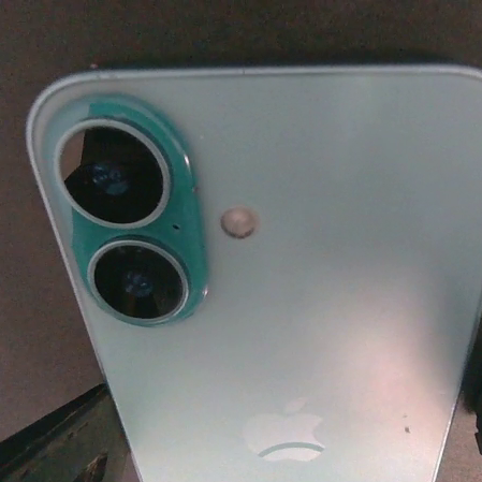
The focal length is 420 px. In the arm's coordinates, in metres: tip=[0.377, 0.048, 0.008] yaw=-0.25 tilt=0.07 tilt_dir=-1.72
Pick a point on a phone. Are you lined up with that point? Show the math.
Phone: pixel (278, 233)
Going straight down, the gripper lands at: (304, 405)
Gap right in the picture ≈ -0.004 m
Gap up in the picture ≈ 0.047 m
Picture right, in the arm's axes = (cos(yaw), sin(yaw)) = (cos(-0.25), sin(-0.25)) = (0.969, -0.247)
Picture up, in the arm's axes = (-sin(yaw), cos(yaw)) = (0.247, 0.969)
Move = gap right × picture right + gap up × picture up = -0.004 × (0.969, -0.247) + 0.047 × (0.247, 0.969) = (0.008, 0.047) m
Goal = tip + move = (0.377, 0.048) + (0.008, 0.047) = (0.385, 0.095) m
Distance to move = √(0.008² + 0.047²) = 0.048 m
Lined up (within 0.02 m)? 0.048 ≥ 0.02, so no
